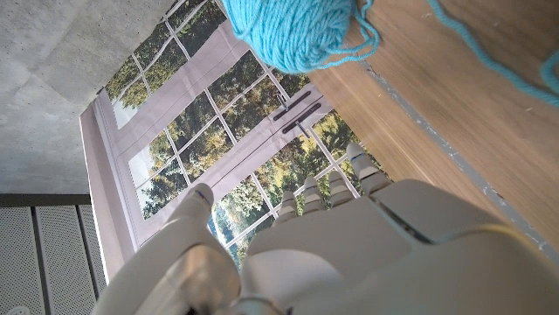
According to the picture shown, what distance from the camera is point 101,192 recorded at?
75.0 cm

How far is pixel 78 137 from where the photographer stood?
1049 mm

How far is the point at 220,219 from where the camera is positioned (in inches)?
22.45

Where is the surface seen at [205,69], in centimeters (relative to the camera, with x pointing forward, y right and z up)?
(68.7, -24.7, 30.2)

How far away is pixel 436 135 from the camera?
211mm

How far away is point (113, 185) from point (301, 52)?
0.87 m

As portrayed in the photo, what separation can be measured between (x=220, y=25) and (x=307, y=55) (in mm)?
655

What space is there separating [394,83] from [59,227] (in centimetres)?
177.0

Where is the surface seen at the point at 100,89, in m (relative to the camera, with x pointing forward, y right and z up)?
(0.888, -0.802, 0.306)

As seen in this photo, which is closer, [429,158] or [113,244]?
[429,158]

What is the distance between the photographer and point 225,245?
1.806 feet

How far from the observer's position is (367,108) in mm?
326

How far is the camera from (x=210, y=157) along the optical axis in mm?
616

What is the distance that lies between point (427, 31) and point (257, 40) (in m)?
0.14

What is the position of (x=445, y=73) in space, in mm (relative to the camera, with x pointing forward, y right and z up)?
(152, 134, 64)

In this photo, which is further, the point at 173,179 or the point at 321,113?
the point at 173,179

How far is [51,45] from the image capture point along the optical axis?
73.1 cm

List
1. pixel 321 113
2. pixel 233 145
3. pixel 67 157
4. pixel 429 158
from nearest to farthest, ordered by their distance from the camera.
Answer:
pixel 429 158
pixel 321 113
pixel 233 145
pixel 67 157

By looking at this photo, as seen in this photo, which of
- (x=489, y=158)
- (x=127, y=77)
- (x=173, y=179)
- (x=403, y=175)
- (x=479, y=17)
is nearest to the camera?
(x=479, y=17)

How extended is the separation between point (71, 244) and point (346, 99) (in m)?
1.67

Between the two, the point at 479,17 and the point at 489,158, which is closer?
the point at 479,17

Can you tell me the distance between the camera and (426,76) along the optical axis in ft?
0.56

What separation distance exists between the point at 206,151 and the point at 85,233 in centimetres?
126.6
